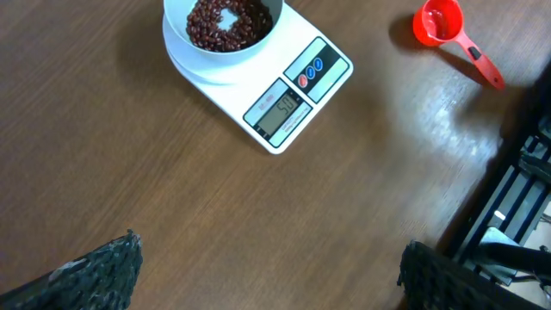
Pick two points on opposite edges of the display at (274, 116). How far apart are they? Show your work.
Real span ≈ 5.2 cm
Opposite edges: (263, 129), (293, 98)
Span in pixels = √((293 - 263)² + (129 - 98)²) = 43 px
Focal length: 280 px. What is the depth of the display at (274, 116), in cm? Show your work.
Depth = focal length × real span / span in pixels = 280 × 5.2 / 43 = 33.9 cm
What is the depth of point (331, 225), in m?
0.332
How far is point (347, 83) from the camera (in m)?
0.361
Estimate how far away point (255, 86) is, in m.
0.329
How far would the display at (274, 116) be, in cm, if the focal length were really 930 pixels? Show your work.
Depth = focal length × real span / span in pixels = 930 × 5.2 / 43 = 112.5 cm
